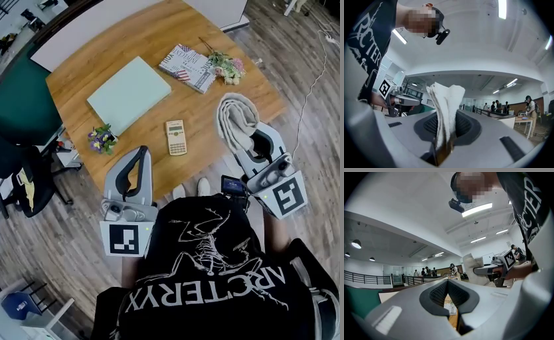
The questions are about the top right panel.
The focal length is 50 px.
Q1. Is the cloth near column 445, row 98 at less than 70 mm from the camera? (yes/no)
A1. no

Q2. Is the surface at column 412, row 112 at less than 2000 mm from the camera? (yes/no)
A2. yes

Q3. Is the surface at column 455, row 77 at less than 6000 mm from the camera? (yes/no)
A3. yes

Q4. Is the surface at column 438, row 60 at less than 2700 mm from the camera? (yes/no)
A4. yes

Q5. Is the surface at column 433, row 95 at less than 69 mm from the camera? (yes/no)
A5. no

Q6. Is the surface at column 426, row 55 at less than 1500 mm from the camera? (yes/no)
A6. no

